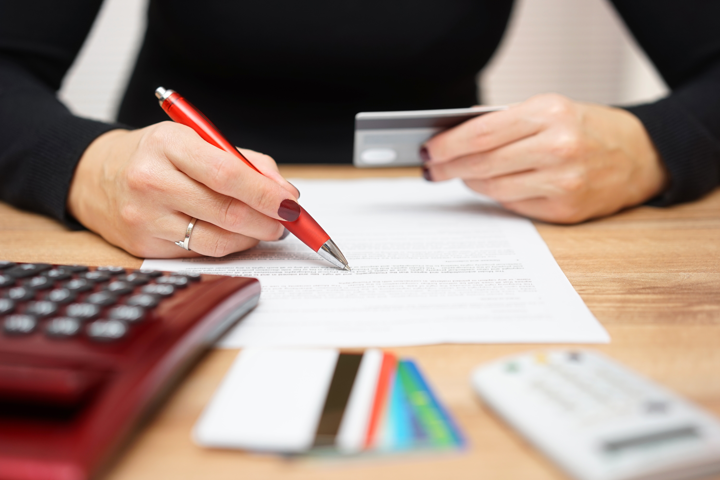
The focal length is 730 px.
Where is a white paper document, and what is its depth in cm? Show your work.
Position in the image: (405, 272)
Endpoints: (142, 265), (571, 286)
Size in the image = √((571 - 142)² + (286 - 265)²) = 430 px
Actual size ≈ 21.0 cm
Depth = focal length · actual size / size in the image = 730 · 21.0 / 430 = 35.7 cm
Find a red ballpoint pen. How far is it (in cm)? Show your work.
Position in the image: (222, 142)
Endpoints: (157, 88), (349, 269)
Size in the image = √((349 - 157)² + (269 - 88)²) = 264 px
Actual size ≈ 13.6 cm
Depth = focal length · actual size / size in the image = 730 · 13.6 / 264 = 37.6 cm
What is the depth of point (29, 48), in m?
0.501
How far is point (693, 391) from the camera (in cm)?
26.7
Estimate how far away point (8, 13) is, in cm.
49.2
